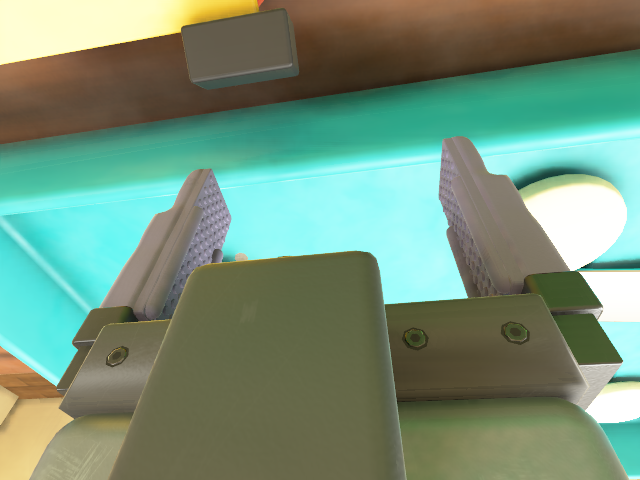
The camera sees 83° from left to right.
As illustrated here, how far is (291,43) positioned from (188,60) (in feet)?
0.159

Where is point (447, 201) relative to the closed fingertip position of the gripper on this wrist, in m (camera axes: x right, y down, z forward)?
(0.046, 0.010, -0.017)

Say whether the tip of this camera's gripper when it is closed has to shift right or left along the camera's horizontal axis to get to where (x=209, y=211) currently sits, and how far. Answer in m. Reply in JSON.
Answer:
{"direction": "left", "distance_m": 0.048}

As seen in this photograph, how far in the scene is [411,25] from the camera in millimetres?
220

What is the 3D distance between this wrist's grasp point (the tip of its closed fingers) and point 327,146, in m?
0.043

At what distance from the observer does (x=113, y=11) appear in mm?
170

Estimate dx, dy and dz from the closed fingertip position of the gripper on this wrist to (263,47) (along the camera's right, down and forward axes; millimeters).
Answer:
(-29, -62, 6)

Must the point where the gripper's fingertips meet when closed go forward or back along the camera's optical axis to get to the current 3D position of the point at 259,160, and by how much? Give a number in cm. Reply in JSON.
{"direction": "forward", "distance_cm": 3.6}

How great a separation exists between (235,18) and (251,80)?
2.7cm

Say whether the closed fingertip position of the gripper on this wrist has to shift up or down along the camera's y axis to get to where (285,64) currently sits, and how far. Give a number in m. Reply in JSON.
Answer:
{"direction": "up", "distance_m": 0.054}

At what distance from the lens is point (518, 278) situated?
8.6 cm

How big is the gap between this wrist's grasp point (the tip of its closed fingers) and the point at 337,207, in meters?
0.144

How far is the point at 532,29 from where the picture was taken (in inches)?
8.65

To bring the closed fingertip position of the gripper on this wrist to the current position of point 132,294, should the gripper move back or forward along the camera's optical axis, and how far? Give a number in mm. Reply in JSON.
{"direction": "back", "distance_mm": 54}

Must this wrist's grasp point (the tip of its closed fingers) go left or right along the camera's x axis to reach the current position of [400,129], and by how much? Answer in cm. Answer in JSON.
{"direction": "right", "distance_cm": 4.0}

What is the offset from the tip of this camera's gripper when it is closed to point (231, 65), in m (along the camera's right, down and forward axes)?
(-0.044, -0.055, 0.009)

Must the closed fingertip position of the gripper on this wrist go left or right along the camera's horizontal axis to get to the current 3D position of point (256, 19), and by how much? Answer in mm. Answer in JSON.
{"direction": "left", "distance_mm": 31}

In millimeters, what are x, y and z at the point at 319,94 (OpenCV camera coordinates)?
(0, -101, 250)

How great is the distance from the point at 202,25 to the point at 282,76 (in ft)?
0.135

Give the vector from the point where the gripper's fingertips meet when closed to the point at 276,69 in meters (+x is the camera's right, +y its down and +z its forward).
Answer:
(-0.023, -0.053, 0.009)
